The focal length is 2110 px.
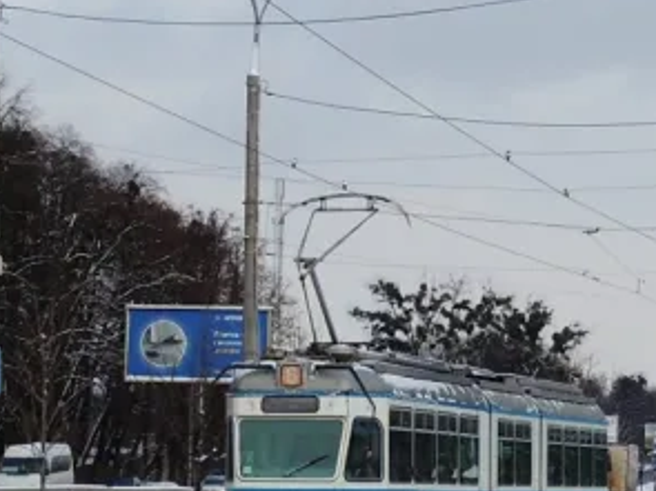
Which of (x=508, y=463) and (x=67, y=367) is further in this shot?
(x=67, y=367)

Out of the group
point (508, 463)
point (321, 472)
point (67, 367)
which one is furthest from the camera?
point (67, 367)

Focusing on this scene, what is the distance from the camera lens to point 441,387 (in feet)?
92.0

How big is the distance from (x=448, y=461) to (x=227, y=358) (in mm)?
22266

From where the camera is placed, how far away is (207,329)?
156ft

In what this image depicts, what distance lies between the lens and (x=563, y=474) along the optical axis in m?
33.9

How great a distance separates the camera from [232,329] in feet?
158

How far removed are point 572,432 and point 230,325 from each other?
49.0 ft

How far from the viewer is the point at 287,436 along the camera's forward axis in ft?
85.0

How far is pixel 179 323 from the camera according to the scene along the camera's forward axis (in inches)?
1872

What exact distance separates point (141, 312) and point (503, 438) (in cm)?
1818

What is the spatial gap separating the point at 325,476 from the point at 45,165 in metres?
53.1

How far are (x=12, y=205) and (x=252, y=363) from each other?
4877cm

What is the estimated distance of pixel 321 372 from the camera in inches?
1019

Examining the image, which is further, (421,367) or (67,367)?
(67,367)

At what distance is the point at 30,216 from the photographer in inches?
2930

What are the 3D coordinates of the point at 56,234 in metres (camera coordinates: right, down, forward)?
(-9.74, -0.40, 75.48)

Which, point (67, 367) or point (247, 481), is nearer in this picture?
point (247, 481)

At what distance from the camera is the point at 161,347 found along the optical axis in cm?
4715

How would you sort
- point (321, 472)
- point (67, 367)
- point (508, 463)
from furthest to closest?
point (67, 367) > point (508, 463) > point (321, 472)

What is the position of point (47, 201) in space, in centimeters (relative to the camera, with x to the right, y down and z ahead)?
(-1031, -164, 7738)

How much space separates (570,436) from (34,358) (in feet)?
75.4

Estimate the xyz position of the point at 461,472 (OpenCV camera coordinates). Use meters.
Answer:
(1.81, 3.07, 28.49)
